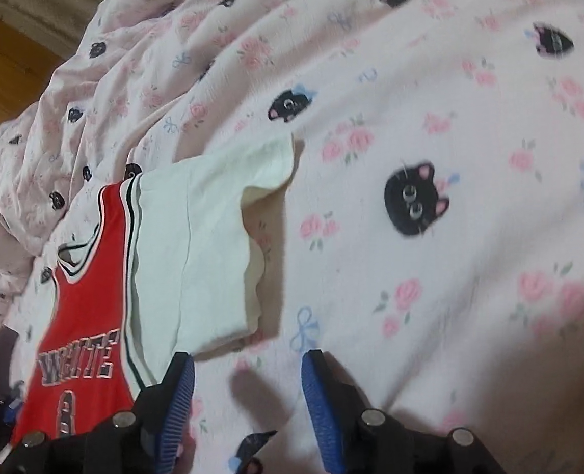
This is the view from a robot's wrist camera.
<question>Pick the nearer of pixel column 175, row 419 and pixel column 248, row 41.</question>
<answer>pixel column 175, row 419</answer>
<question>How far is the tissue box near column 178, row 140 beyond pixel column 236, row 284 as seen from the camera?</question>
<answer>tissue box not visible</answer>
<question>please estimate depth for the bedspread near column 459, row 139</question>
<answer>11.4 cm</answer>
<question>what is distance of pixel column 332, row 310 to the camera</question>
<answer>11.6 cm</answer>
